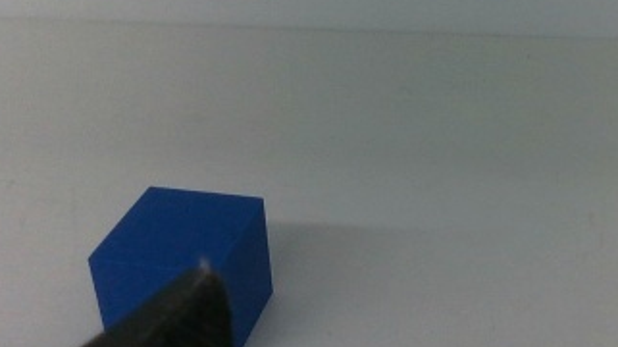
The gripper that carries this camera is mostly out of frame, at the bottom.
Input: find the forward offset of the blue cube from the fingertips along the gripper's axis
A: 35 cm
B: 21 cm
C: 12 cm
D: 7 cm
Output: B
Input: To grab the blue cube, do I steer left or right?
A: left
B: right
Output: A
